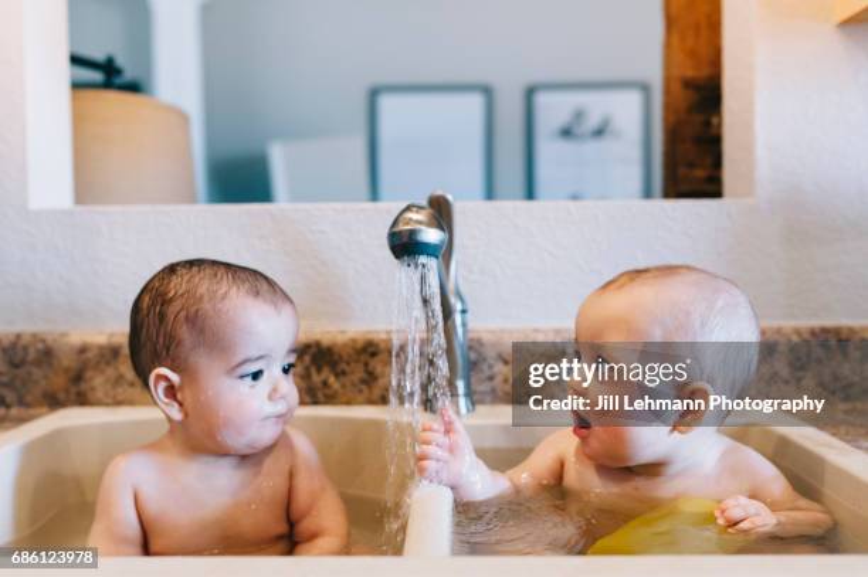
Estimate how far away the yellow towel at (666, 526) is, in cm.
62.8
